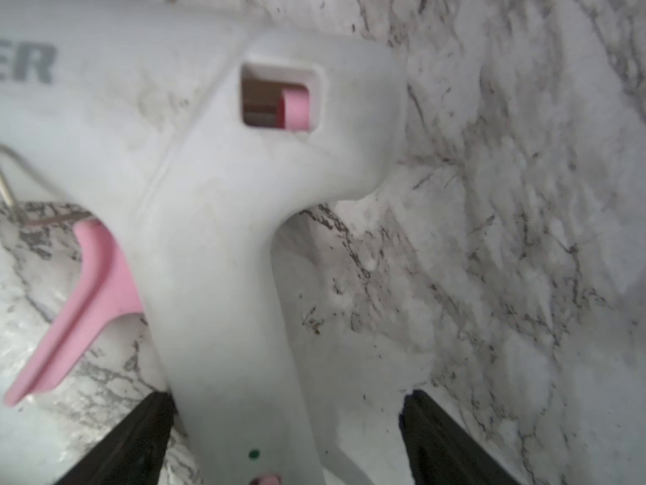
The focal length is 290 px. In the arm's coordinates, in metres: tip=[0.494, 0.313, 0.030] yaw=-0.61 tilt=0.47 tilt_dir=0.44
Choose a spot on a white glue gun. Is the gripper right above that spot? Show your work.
White glue gun: at (111, 105)
Where the gripper would land: (281, 392)
Offset right in the image ≈ -0.043 m
Offset up in the image ≈ 0.079 m
Image right, in the arm's axes = (cos(yaw), sin(yaw)) = (cos(-0.61), sin(-0.61)) = (0.820, -0.573)
Image up, in the arm's axes = (-sin(yaw), cos(yaw)) = (0.573, 0.820)
Move = offset right × image right + offset up × image up = -0.043 × (0.820, -0.573) + 0.079 × (0.573, 0.820) = (0.010, 0.089) m
New position = tip + move = (0.494, 0.313) + (0.010, 0.089) = (0.504, 0.402) m
Distance to move = √(0.010² + 0.089²) = 0.090 m
Lined up (within 0.02 m)? 0.090 ≥ 0.02, so no
